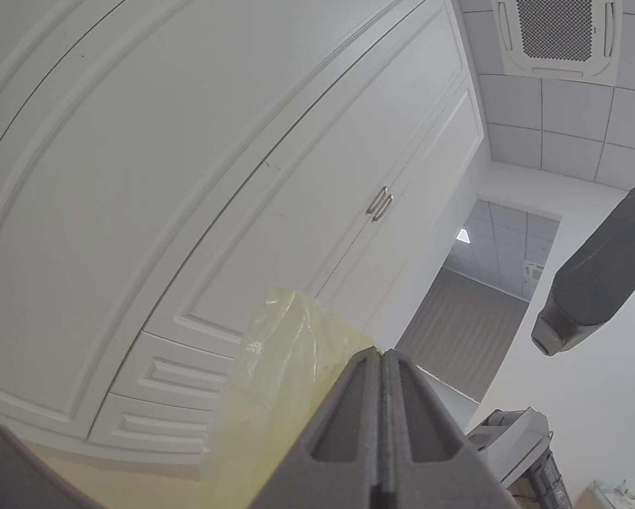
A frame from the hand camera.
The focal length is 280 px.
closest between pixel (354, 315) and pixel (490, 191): pixel (354, 315)
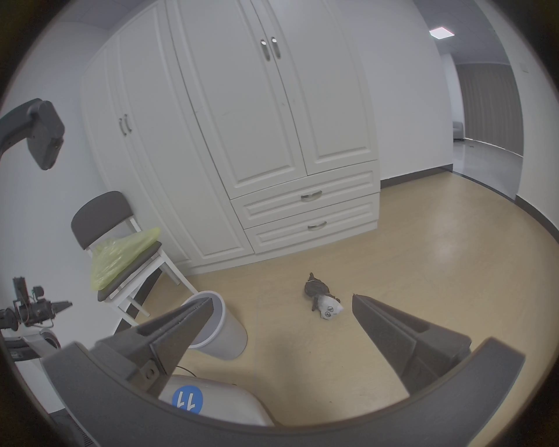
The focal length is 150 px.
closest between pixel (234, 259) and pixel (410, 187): pixel (234, 259)
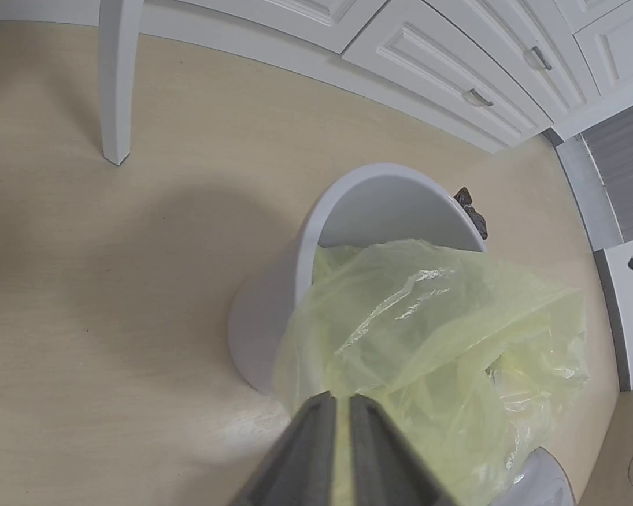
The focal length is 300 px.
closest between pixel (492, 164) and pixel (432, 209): pixel (432, 209)
